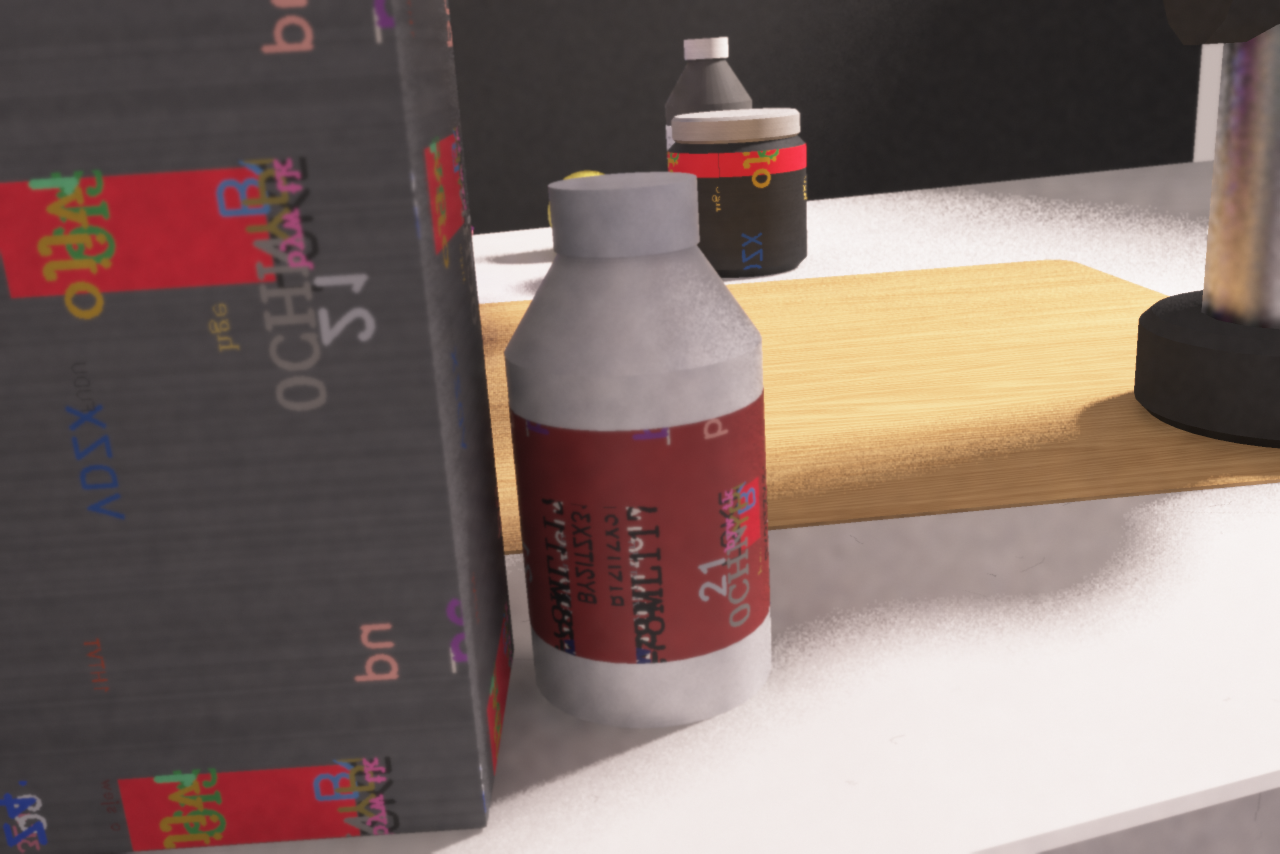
- nearer the camera, the point at (757, 747) or the jar at (746, 187): point at (757, 747)
- farther from viewpoint the bottle at (640, 463) vs the point at (657, 163): point at (657, 163)
- est. distance the point at (200, 257) to the jar at (746, 187) (metres): 0.54
- the point at (590, 298) depth estimate (metres): 0.23
- the point at (200, 257) range from camera (metres): 0.19
- dist the bottle at (640, 463) to the point at (27, 282) (metres): 0.11
